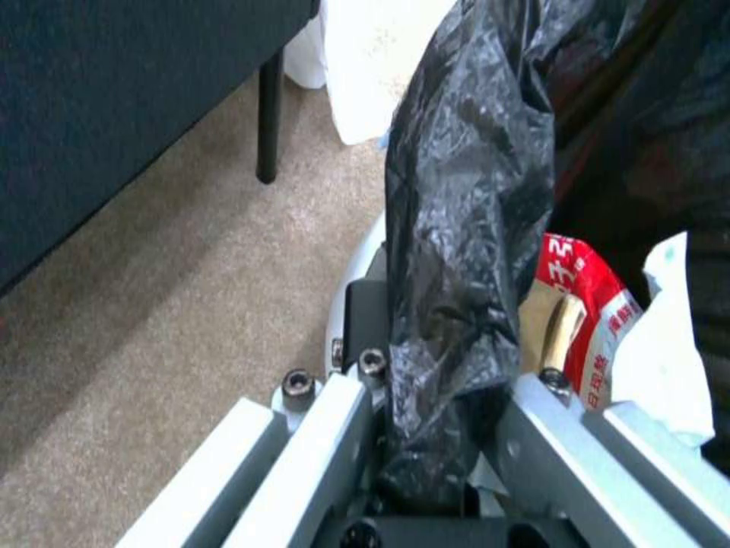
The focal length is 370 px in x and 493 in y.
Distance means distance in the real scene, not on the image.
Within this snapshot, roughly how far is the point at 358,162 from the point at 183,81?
325mm

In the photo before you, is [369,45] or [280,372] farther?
[369,45]

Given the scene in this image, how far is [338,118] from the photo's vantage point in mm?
526

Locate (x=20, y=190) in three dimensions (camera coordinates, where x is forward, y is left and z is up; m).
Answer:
(0.178, 0.167, 0.031)

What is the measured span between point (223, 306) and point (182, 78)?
0.762 ft

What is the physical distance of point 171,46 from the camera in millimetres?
210

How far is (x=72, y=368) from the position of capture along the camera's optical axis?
36.3 cm

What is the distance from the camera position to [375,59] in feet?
1.97

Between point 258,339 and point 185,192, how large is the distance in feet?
0.55

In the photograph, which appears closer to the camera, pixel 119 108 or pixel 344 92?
pixel 119 108

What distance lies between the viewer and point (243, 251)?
0.45 m

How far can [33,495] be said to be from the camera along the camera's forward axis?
12.82 inches

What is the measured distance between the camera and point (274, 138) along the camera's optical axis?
1.432ft

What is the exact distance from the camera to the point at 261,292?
1.445 feet

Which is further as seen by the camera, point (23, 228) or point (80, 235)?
point (80, 235)

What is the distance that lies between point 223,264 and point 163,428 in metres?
0.15

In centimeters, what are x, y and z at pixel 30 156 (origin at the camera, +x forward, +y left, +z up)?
(17.4, 15.8, 4.2)
